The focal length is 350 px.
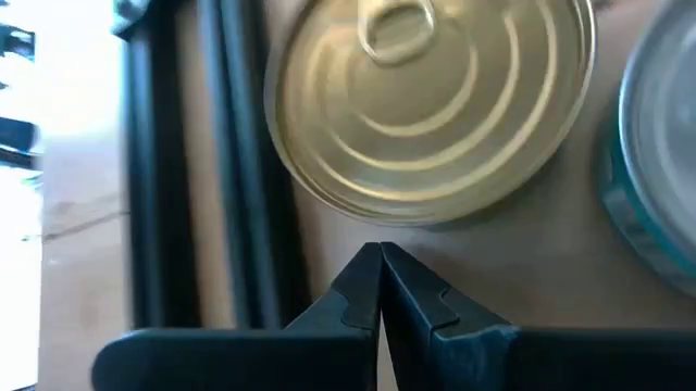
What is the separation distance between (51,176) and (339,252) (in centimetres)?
18.5

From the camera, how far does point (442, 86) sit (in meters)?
0.095

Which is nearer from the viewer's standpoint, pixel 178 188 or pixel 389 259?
pixel 389 259

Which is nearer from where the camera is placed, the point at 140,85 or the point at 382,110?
the point at 382,110

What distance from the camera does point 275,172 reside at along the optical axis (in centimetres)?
13.3

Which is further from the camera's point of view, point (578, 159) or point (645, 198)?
point (578, 159)

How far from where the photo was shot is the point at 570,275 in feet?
0.332

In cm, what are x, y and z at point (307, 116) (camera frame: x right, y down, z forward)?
(-1.3, -2.6, 10.9)

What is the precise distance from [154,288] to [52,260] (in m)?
0.099

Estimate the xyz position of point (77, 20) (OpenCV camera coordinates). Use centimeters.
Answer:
(-16.5, -10.8, 21.1)

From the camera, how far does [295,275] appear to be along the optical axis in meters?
0.127

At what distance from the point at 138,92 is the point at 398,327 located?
15.5 centimetres

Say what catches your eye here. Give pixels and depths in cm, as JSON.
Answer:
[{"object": "gold tin", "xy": [430, 103], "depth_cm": 9.6}]

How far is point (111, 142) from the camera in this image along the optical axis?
177 millimetres

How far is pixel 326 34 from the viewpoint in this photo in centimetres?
10.7

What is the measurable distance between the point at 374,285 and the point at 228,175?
8.1 centimetres

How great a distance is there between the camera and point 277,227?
0.125 m

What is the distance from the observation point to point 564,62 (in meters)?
0.083
